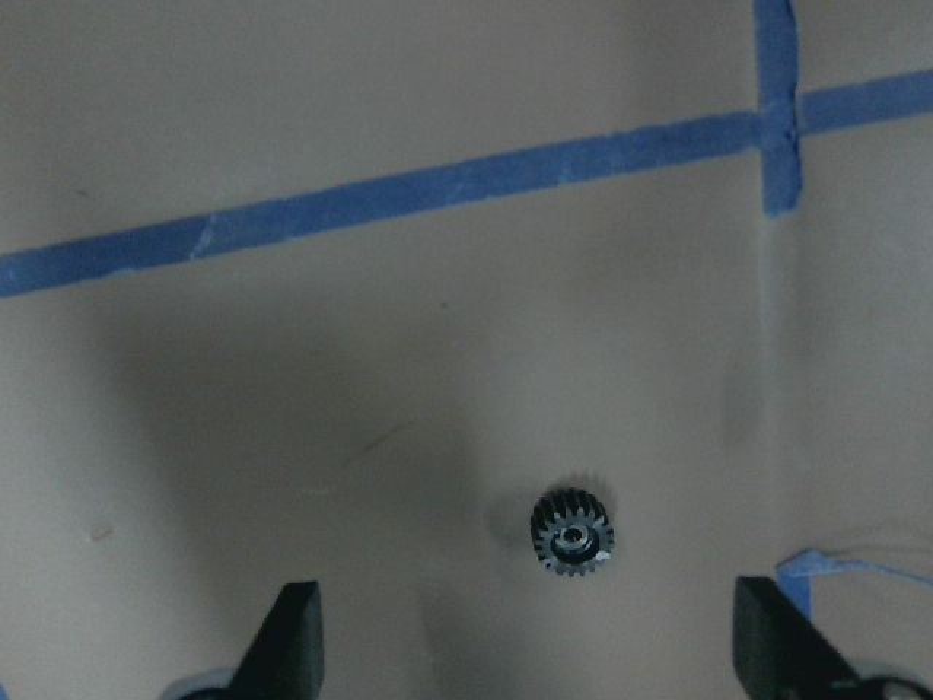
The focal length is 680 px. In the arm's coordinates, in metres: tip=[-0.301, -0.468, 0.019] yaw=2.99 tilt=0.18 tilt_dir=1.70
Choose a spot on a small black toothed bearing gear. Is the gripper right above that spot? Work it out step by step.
Small black toothed bearing gear: pixel (572, 531)
Spot straight below the gripper: (509, 523)
Gap right in the picture ~ 0.018 m
Gap up in the picture ~ -0.002 m
Picture right, in the arm's axes = (cos(yaw), sin(yaw)) = (cos(2.99), sin(2.99)) = (-0.989, 0.151)
Picture up, in the arm's axes = (-sin(yaw), cos(yaw)) = (-0.151, -0.989)
Move = gap right * picture right + gap up * picture up = 0.018 * (-0.989, 0.151) + (-0.002) * (-0.151, -0.989) = (-0.017, 0.005) m
New position = tip + move = (-0.301, -0.468) + (-0.017, 0.005) = (-0.318, -0.463) m
Length of the move = sqrt((-0.017)**2 + 0.005**2) = 0.018 m
Lined up (within 0.02 m)? 0.018 < 0.02, so yes
